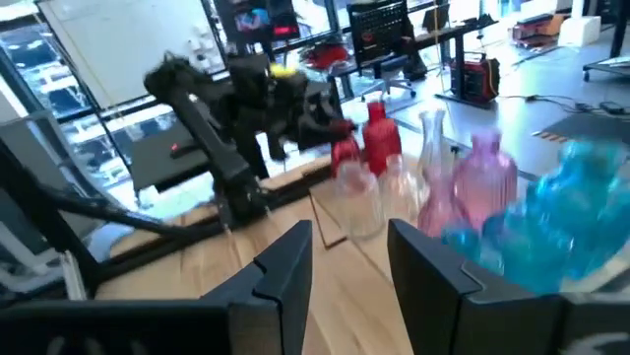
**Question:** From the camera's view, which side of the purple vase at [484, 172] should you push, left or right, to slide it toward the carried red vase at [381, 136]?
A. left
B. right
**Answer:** B.

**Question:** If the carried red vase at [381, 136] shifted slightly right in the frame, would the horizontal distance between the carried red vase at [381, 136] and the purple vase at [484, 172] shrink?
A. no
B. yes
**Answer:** B.

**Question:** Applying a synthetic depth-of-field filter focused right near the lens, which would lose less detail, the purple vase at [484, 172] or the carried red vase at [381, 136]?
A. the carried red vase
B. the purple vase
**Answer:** B.

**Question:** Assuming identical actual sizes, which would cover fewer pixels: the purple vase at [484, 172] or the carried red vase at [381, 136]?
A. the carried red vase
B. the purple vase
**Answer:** A.

